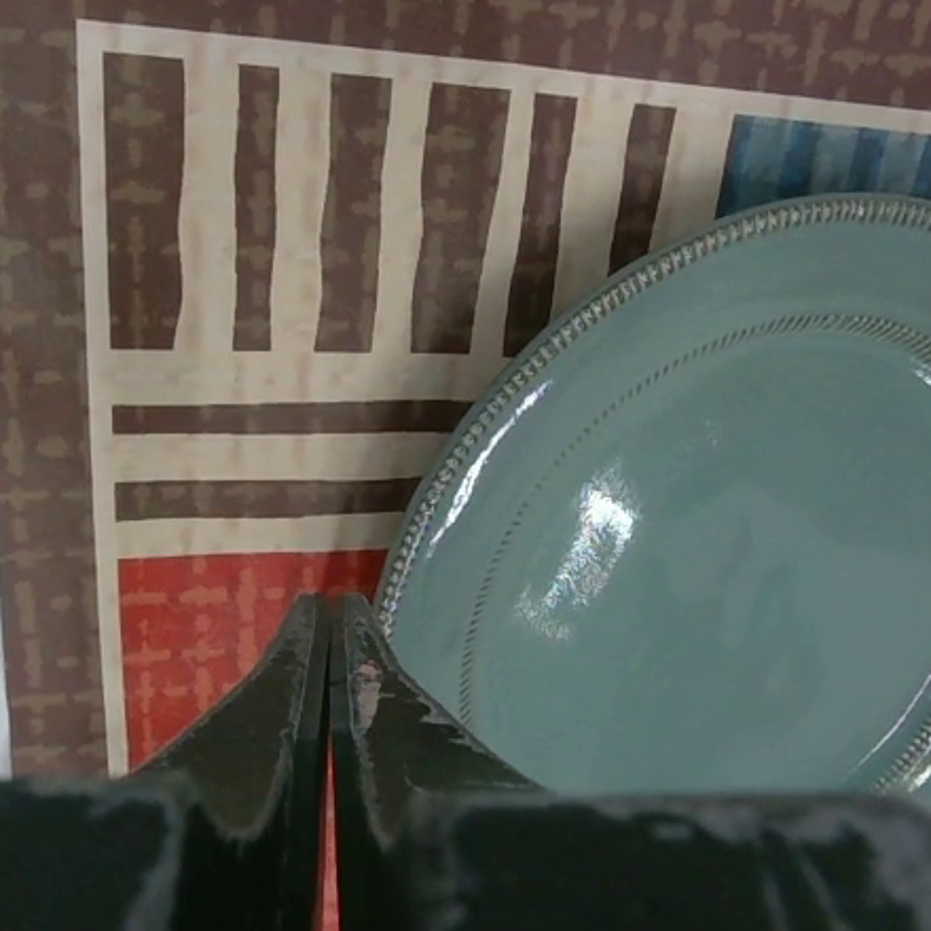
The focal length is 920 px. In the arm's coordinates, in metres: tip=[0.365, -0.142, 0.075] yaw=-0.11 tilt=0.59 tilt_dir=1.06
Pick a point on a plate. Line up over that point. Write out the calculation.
Plate: at (747, 563)
Where the gripper would land: (263, 489)
Error right in the image ≈ 0.127 m
Error up in the image ≈ -0.031 m
Image right, in the arm's axes = (cos(yaw), sin(yaw)) = (cos(-0.11), sin(-0.11)) = (0.994, -0.110)
Image up, in the arm's axes = (-sin(yaw), cos(yaw)) = (0.110, 0.994)
Move = error right · image right + error up · image up = 0.127 · (0.994, -0.110) + (-0.031) · (0.110, 0.994) = (0.123, -0.045) m
New position = tip + move = (0.365, -0.142) + (0.123, -0.045) = (0.488, -0.187) m
Distance to move = √(0.123² + (-0.045)²) = 0.131 m
Lined up to begin with (within 0.02 m)? 0.131 ≥ 0.02, so no
